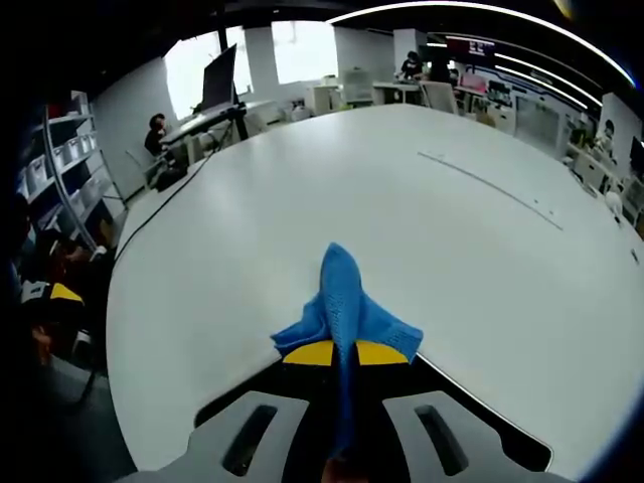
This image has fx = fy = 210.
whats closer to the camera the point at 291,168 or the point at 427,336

The point at 427,336, it seems.

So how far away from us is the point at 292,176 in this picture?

Roughly 309 mm from the viewpoint.

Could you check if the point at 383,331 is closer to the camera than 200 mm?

Yes.

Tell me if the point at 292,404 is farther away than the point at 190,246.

No.

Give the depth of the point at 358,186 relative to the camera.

That's 268 mm.

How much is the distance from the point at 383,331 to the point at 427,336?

Straight line: 42 mm.

